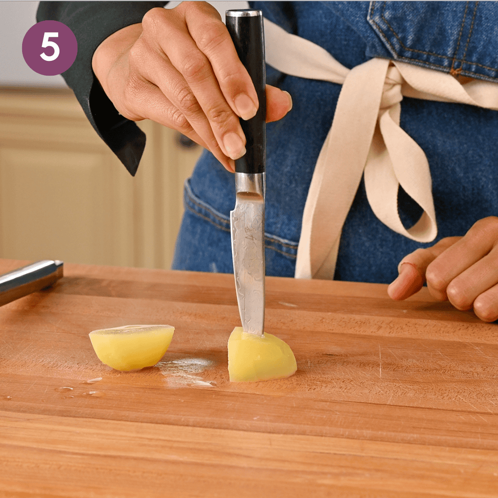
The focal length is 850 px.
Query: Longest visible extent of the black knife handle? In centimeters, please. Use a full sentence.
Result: At its longest, the black knife handle measures roughly 9.7 cm.
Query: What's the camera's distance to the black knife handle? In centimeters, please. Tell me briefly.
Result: The black knife handle sits 51.0 cm from the camera.
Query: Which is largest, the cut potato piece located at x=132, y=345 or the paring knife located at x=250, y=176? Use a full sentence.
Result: Between the paring knife located at x=250, y=176 and the cut potato piece located at x=132, y=345, the bigger item is the paring knife.
